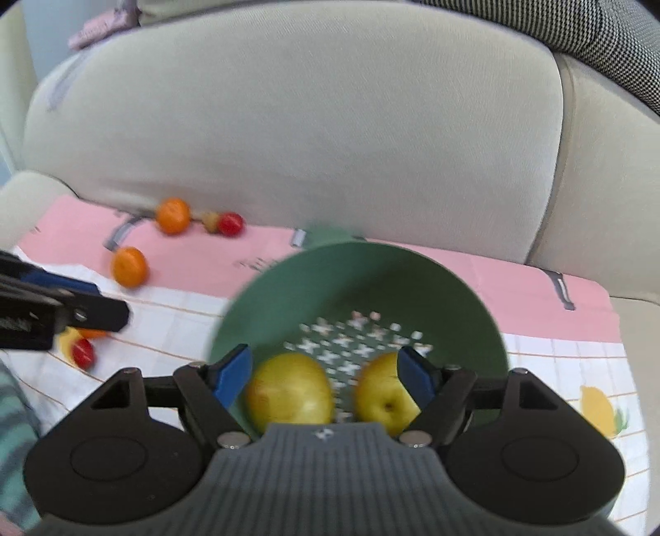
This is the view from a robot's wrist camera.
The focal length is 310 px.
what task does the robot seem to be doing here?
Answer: It seems to be sorting or picking up fruit with a gripper.
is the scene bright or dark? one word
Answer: Bright
Check: the spot at pixel column 524, row 348 nearer than 60 cm to camera? Write 1 for yes and 0 for no.
Answer: 1
What distance separates the green colander at column 288, row 297 from the camera? Roughly is fine.
Answer: 24 cm
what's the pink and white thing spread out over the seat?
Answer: a cloth with a pink border
Depth to the spot at pixel column 106, row 194, please. Roughly is fine.
Answer: 38 cm
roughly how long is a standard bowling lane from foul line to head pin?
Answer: about 18 m (60 ft)
is the camera less than 10 cm away from the spot at pixel column 503, row 55
Write 1 for yes and 0 for no.
Answer: 0
